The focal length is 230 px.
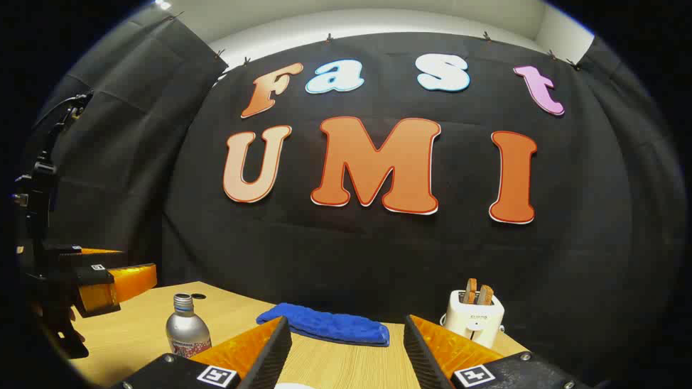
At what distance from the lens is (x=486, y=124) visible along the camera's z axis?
535mm

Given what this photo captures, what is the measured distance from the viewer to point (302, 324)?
17.93 inches

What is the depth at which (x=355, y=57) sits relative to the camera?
76.1 cm

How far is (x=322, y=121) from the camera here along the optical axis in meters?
0.683

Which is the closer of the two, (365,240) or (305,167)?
(365,240)

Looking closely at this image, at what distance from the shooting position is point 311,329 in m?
0.445

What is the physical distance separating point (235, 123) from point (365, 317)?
35.86 inches

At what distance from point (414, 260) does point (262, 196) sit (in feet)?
1.599

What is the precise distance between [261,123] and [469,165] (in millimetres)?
698

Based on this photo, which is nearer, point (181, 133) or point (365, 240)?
point (365, 240)

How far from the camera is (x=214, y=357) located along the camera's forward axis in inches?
2.71

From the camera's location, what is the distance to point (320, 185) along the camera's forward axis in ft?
2.082

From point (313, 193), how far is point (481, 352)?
0.592 m

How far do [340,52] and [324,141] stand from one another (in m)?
0.540

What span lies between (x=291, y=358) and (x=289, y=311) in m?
0.183

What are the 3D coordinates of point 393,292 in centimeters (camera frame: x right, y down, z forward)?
(13.0, 29.2, 54.3)

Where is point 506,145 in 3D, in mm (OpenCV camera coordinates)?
(439, -172, 502)

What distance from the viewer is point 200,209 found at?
714 mm

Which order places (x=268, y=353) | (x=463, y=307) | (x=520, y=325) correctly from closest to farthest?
(x=268, y=353) < (x=463, y=307) < (x=520, y=325)

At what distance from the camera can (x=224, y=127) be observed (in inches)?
31.69

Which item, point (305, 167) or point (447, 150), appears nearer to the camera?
point (447, 150)

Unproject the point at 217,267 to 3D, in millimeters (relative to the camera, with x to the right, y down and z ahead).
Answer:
(-451, 273, 658)

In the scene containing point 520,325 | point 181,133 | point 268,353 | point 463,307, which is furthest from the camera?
point 181,133
